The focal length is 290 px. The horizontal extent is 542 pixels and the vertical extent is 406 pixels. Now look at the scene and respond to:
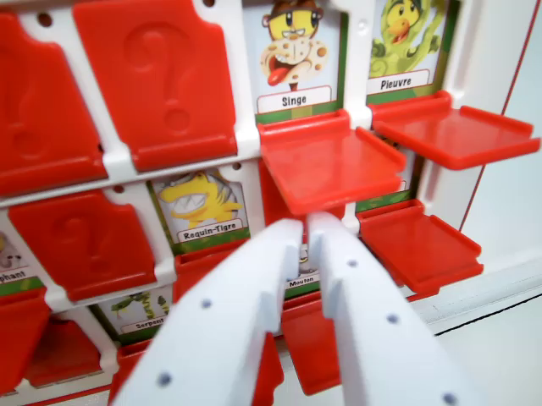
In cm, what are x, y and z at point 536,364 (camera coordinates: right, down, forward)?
(15.2, 10.0, 16.3)

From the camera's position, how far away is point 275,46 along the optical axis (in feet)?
0.239

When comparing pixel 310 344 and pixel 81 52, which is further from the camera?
pixel 310 344

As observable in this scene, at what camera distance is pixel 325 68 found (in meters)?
0.078

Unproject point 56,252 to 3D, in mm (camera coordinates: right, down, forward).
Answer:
(-58, 16, 79)

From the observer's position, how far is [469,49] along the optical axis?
0.259 ft

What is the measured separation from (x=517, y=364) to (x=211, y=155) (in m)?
0.207

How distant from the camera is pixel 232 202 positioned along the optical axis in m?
0.094

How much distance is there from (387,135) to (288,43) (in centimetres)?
3.4

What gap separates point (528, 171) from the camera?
0.430ft

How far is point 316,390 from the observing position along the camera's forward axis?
0.097m

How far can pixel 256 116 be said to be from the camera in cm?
8.1

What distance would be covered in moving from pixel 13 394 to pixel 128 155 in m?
0.111

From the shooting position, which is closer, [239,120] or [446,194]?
[239,120]

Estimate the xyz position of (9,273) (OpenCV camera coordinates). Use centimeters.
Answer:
(-7.8, 2.4, 8.7)

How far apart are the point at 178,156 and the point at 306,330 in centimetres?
8.5

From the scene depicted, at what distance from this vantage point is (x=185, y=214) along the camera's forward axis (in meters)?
0.092

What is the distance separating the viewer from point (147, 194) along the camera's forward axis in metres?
0.080

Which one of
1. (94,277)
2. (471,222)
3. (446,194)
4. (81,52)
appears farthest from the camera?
(471,222)

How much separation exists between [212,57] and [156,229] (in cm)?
5.1

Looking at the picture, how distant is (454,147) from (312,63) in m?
0.040

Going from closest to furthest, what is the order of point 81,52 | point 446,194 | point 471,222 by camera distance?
point 81,52, point 446,194, point 471,222

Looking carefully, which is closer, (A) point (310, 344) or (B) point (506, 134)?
(B) point (506, 134)
